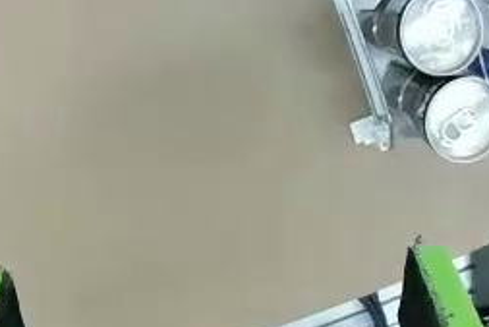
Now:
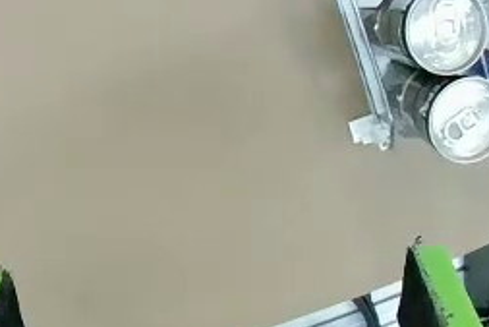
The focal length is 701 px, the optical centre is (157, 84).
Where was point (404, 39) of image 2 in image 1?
[400, 41]
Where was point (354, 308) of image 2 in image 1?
[361, 308]
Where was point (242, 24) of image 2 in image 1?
[242, 28]
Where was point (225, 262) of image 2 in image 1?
[229, 263]
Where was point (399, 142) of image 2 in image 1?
[398, 142]
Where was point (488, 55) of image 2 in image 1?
[486, 54]
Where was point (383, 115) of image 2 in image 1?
[383, 116]
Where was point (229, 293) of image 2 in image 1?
[234, 294]
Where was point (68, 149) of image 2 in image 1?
[73, 155]
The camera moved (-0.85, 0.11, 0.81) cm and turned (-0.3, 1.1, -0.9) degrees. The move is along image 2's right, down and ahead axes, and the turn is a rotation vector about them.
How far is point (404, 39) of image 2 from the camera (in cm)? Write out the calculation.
In image 1: (400, 41)
Lens distortion: too large to triangulate
Depth by eye ≈ 38.2 cm
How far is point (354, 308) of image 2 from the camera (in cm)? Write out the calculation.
In image 1: (361, 308)
Lens distortion: too large to triangulate
Depth by eye ≈ 68.7 cm
